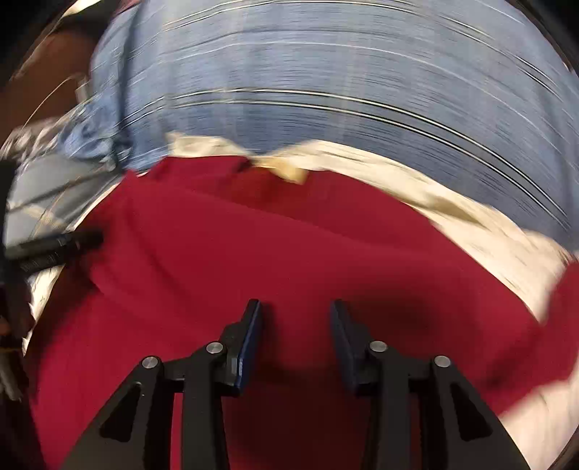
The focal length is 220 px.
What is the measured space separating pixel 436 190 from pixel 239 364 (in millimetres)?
228

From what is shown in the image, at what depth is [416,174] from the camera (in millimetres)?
191

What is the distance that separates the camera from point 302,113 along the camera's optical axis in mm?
200

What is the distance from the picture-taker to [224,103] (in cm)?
21.6

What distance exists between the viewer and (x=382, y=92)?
163 mm

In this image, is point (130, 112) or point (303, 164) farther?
point (130, 112)

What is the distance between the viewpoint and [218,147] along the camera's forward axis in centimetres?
25.1

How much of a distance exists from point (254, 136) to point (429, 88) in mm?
197

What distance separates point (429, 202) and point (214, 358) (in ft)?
0.74

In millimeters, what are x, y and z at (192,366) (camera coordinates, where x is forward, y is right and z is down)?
(64, -35, 42)

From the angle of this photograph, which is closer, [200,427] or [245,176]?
[200,427]

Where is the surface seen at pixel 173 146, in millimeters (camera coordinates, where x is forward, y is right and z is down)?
(272, -177, -149)

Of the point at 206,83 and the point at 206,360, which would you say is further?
the point at 206,83

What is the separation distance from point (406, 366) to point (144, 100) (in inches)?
16.94

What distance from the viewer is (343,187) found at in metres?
0.20

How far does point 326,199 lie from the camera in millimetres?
195

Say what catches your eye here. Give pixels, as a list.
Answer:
- red garment (253,235)

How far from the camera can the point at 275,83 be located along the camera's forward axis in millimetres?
190
